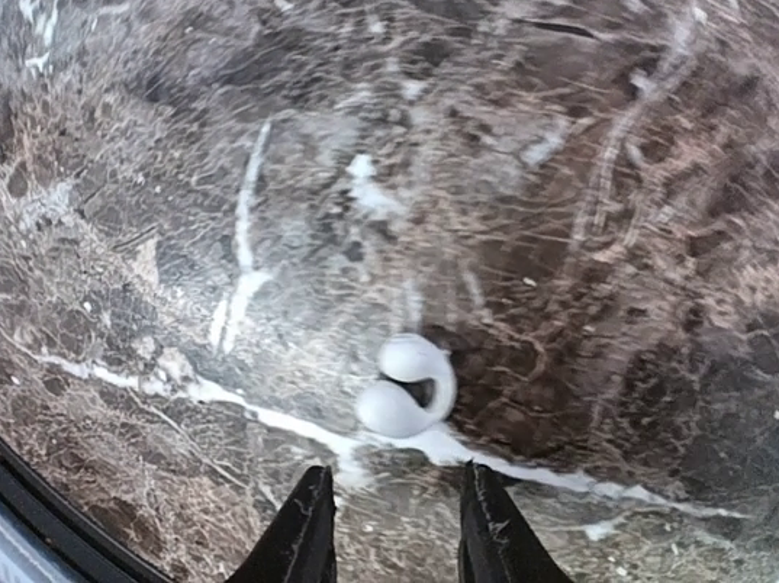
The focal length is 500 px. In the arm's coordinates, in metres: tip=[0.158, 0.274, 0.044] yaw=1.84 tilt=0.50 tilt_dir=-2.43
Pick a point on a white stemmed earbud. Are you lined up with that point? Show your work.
White stemmed earbud: pixel (411, 358)
Going straight down, the gripper lands at: (423, 436)
Gap right in the picture ≈ -0.002 m
Gap up in the picture ≈ 0.021 m
Picture right, in the arm's axes = (cos(yaw), sin(yaw)) = (cos(1.84), sin(1.84)) = (-0.266, 0.964)
Picture up, in the arm's axes = (-sin(yaw), cos(yaw)) = (-0.964, -0.266)
Move = gap right × picture right + gap up × picture up = -0.002 × (-0.266, 0.964) + 0.021 × (-0.964, -0.266) = (-0.020, -0.008) m
Goal = tip + move = (0.158, 0.274) + (-0.020, -0.008) = (0.138, 0.266) m
Length of the move = √((-0.020)² + (-0.008)²) = 0.022 m
Lined up (within 0.02 m)? 0.022 ≥ 0.02, so no
